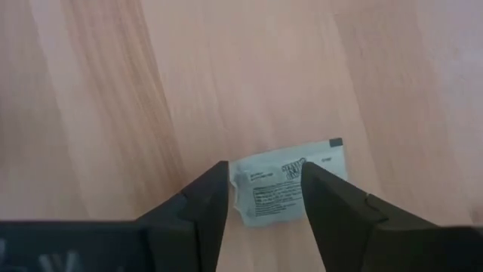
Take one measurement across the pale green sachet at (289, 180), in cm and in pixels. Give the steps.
Real size ≈ 3.7 cm
Opposite edges: (283, 148), (297, 218)
Size in the image = √((297 − 283)² + (218 − 148)²) = 71 px
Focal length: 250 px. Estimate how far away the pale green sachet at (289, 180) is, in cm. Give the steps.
Distance from the camera = focal length × real size / size in the image = 250 × 3.7 / 71 = 13.0 cm
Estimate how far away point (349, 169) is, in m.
0.129
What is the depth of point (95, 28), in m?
0.117
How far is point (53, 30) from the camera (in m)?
0.114
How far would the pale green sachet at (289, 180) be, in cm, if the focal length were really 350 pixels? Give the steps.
Distance from the camera = focal length × real size / size in the image = 350 × 3.7 / 71 = 18.2 cm
